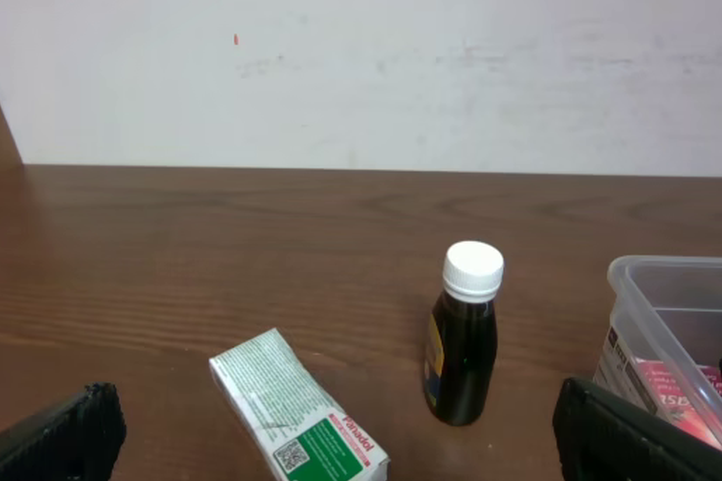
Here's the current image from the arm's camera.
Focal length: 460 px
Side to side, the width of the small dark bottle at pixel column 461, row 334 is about 1.5 in.
